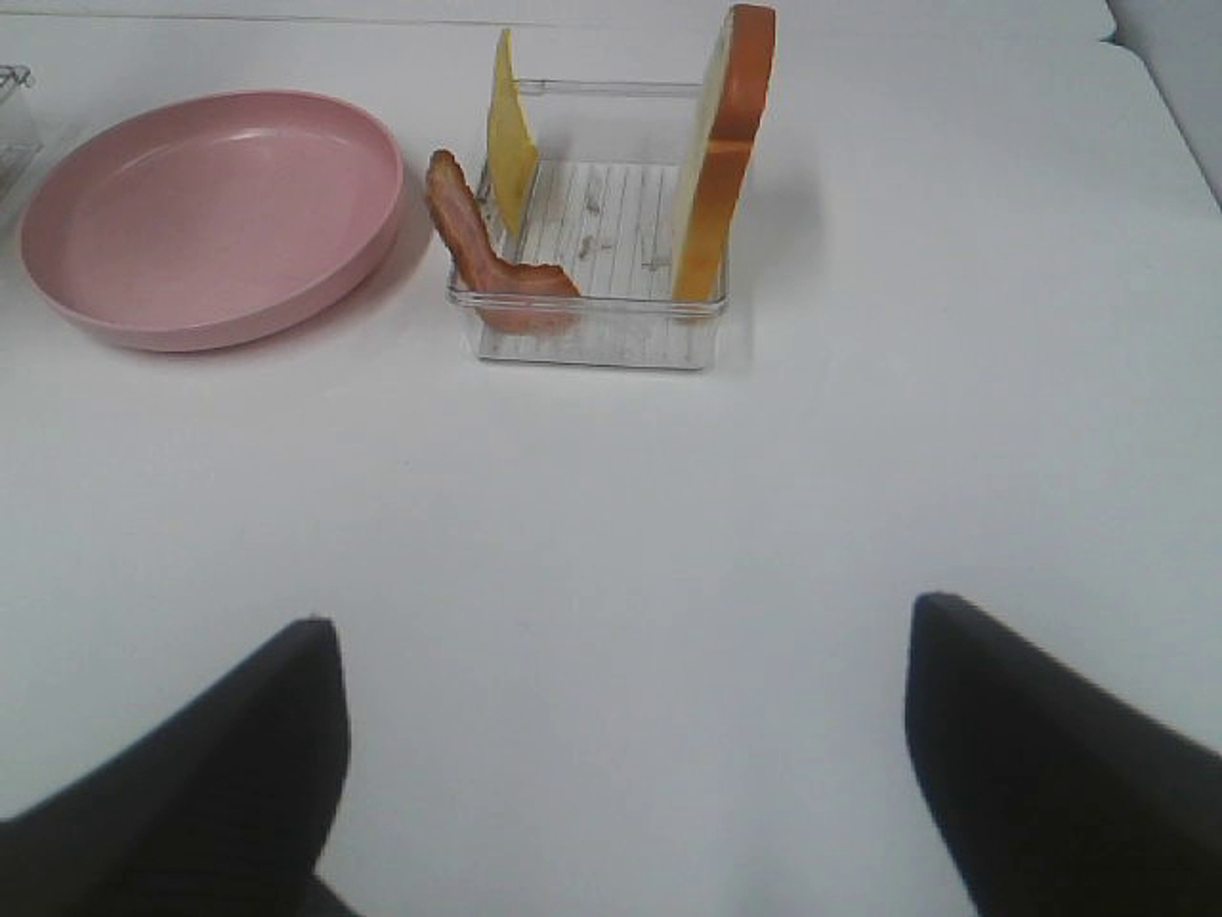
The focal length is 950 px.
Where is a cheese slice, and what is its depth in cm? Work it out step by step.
Pixel: (510, 144)
Endpoints: (512, 69), (512, 234)
Apparent span = 234 − 69 = 165 px
True span ≈ 9.2 cm
Distance = focal length × true span / apparent span = 950 × 9.2 / 165 = 53.0 cm
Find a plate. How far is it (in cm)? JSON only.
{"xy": [214, 218], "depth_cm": 55.4}
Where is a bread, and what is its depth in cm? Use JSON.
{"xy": [739, 65], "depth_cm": 41.7}
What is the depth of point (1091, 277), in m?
0.515
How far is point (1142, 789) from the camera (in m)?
0.075
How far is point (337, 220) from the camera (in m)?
0.550
